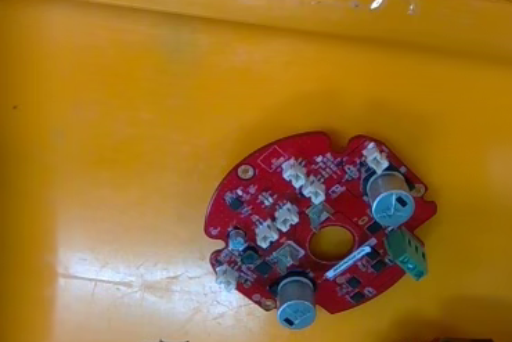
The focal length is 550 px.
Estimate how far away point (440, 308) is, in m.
0.24
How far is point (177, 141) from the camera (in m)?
0.22
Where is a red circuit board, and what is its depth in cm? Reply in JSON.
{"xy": [259, 187], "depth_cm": 21.4}
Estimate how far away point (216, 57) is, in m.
0.21
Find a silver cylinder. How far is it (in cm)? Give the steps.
Pixel: (296, 303)
Edges: (296, 276), (296, 328)
Size in the image = 328 - 276 = 52 px
Actual size ≈ 2.1 cm
Depth = focal length × actual size / size in the image = 550 × 2.1 / 52 = 22.2 cm
